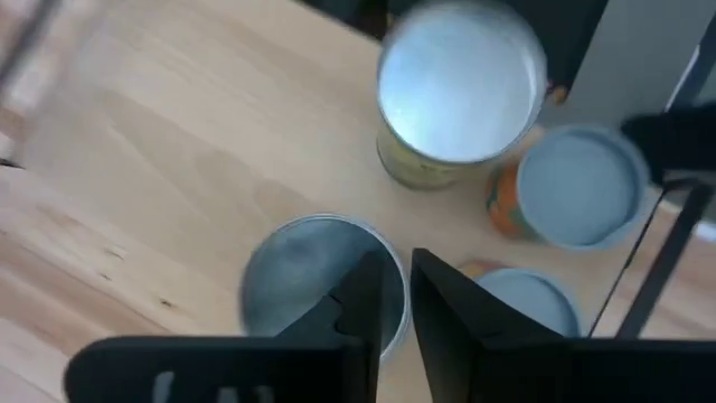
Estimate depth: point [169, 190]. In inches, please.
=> About 10.1 inches.
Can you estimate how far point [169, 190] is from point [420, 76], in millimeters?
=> About 197 millimeters.
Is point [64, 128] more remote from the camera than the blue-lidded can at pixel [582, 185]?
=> Yes.
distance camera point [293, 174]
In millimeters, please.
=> About 252 millimeters.
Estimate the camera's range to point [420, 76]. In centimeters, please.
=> About 15.1 centimeters.
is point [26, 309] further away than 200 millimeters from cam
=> Yes.
